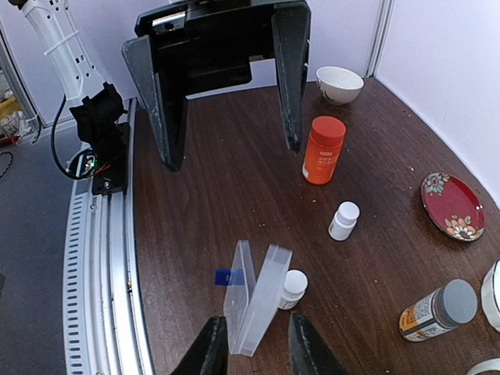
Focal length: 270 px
### Planning a pinch grasp on the lid @ 329,129: how wide is it?
(A) 0.03 m (B) 0.02 m (C) 0.05 m
(C)

### Which of the white bowl @ 346,90 or the lid @ 329,129 is the shorter distance from the camera?
(A) the white bowl (B) the lid
(B)

### Estimate the camera's range to the red plate.
(A) 1.67 m (B) 0.41 m (C) 0.82 m (D) 0.20 m
(B)

